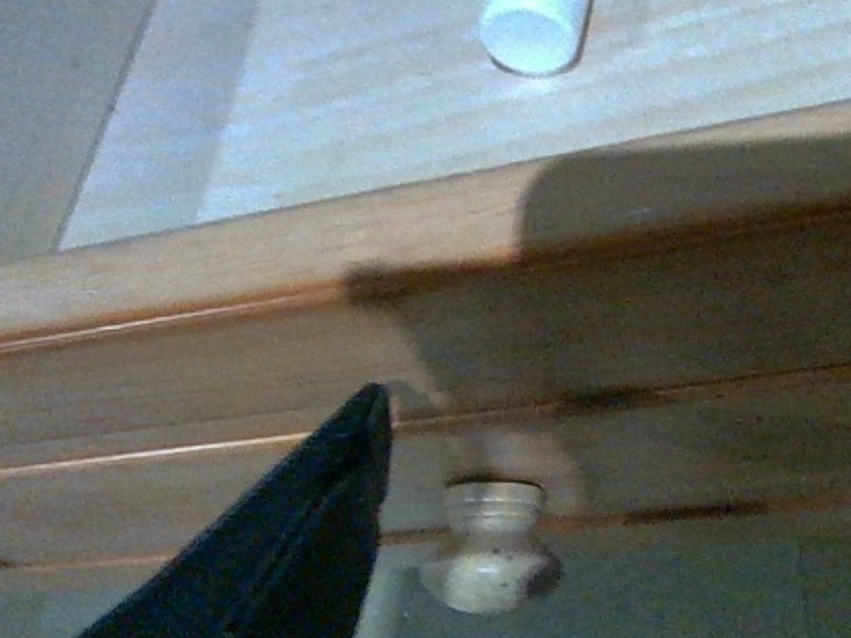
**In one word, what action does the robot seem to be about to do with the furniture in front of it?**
Opening

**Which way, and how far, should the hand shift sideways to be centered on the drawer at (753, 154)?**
right: 0.5 inches

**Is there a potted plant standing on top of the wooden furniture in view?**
No, there is no potted plant in view.

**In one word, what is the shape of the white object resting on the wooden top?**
Cylinder

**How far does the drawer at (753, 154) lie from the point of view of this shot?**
around 3.3 inches

